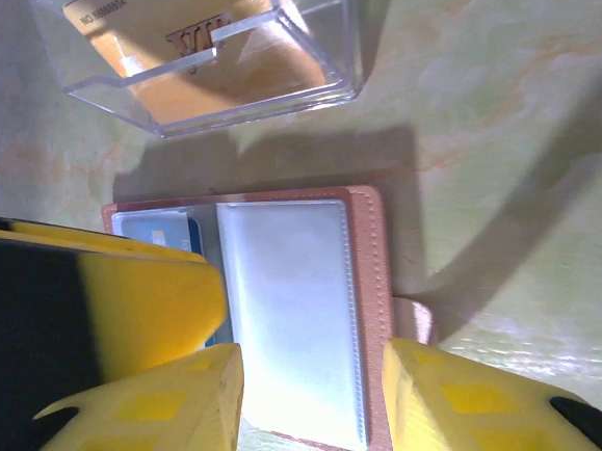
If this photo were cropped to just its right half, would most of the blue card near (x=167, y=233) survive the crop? no
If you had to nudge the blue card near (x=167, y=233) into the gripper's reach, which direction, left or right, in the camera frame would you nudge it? right
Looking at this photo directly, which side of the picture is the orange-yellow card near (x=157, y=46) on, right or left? left
